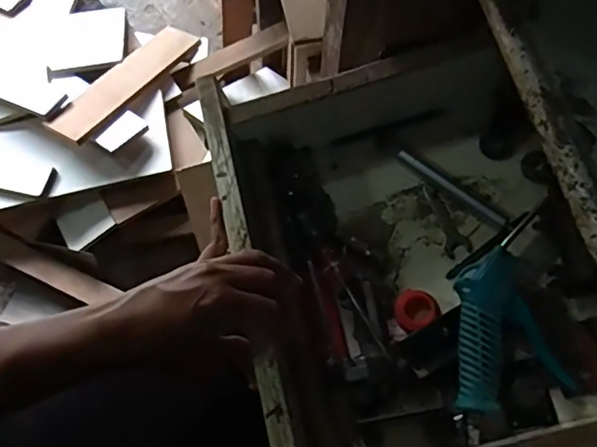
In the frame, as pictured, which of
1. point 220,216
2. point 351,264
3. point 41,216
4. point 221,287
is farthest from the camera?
point 41,216

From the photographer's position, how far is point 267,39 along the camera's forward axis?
122.7cm

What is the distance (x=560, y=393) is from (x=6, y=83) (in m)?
1.24

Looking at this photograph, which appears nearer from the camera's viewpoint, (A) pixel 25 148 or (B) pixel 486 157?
(B) pixel 486 157

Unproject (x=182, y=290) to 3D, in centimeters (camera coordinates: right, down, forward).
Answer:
(-8.2, 4.7, 40.0)

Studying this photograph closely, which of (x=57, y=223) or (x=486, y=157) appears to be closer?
(x=486, y=157)

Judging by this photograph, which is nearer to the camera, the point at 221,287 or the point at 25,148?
the point at 221,287

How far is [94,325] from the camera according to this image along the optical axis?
0.40 meters

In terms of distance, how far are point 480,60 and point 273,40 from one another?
75.8 cm

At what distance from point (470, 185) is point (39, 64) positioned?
1.11 m

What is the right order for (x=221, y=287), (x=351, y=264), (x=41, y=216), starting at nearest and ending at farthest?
(x=221, y=287) < (x=351, y=264) < (x=41, y=216)

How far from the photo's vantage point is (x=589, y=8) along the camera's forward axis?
432 millimetres

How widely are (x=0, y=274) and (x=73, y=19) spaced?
0.62 m

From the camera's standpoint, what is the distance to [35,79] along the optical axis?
124.7 cm

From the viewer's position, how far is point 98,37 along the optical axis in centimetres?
130.3

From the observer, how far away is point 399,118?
1.865 feet

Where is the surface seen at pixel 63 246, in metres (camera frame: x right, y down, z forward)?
(-0.499, 0.049, 1.204)

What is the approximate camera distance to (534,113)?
0.41 metres

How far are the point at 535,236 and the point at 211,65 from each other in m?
0.96

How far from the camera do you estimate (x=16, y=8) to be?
1.41 m

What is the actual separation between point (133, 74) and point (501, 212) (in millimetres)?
955

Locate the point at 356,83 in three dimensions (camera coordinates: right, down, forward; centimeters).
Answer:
(5.2, -12.6, 50.5)

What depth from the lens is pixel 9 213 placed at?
1184 millimetres
